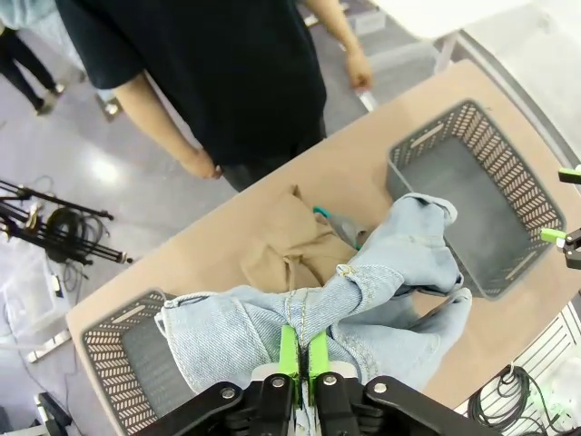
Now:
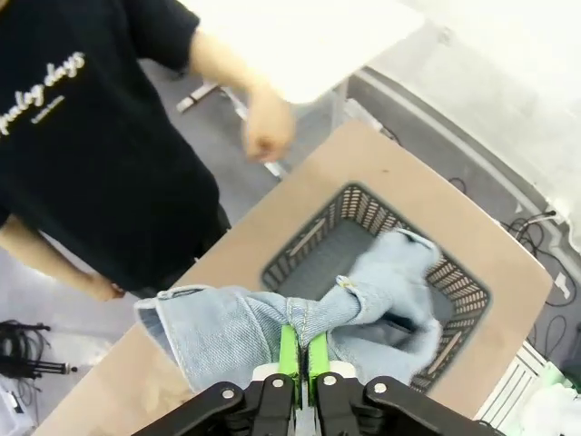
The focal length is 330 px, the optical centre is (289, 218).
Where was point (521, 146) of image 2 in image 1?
out of view
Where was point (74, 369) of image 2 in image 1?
[130, 260]
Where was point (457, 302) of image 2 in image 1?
[533, 231]
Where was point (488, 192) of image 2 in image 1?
hidden
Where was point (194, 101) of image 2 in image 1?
hidden
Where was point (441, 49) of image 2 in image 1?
[539, 33]
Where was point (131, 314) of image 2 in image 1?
[200, 214]
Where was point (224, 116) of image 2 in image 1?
[325, 48]
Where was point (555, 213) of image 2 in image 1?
out of view
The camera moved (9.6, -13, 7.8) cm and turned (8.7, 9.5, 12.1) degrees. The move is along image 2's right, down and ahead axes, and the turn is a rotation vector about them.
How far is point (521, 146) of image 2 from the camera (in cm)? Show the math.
Same point in image 1: out of view, so can't triangulate
Depth by eye ≈ 134.8 cm
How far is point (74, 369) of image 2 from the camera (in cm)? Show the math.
Same point in image 1: (130, 260)
Lens distortion: too large to triangulate
Depth by eye ≈ 135.4 cm
